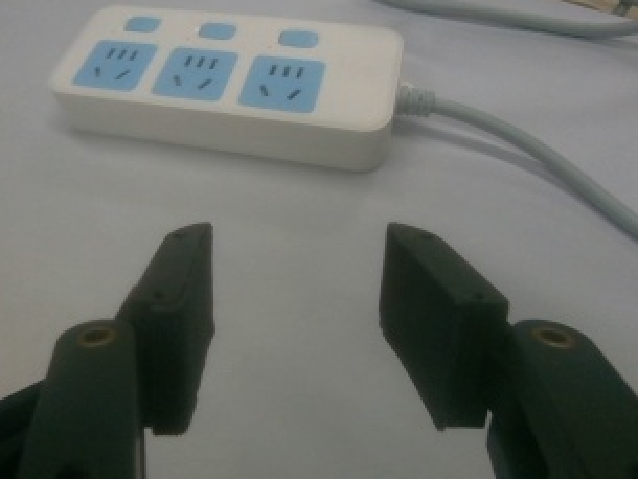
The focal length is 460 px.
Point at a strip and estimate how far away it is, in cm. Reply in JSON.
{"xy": [235, 88], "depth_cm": 20.7}
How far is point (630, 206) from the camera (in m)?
0.193
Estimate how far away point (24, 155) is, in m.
0.237
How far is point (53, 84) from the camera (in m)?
0.220
